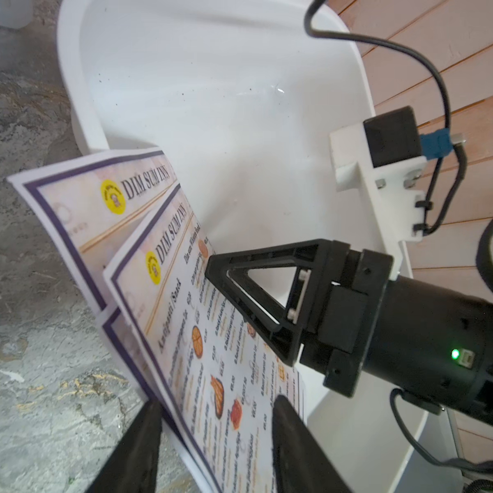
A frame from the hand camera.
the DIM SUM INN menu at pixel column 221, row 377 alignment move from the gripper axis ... right by 0.003 meters, down by 0.036 meters
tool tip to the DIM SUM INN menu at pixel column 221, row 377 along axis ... 0.043 meters
